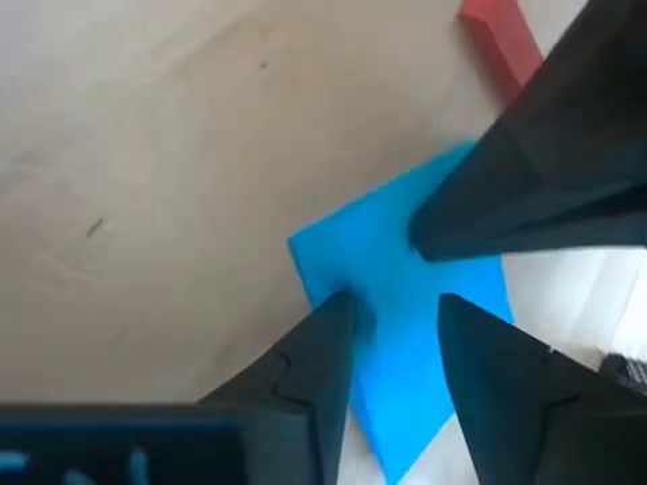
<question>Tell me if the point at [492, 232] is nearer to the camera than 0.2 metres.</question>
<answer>Yes.</answer>
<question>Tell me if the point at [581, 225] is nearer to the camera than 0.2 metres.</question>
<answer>Yes.</answer>
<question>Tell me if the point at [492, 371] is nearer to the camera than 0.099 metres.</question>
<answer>Yes.</answer>
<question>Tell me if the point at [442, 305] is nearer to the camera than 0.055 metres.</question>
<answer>No.</answer>
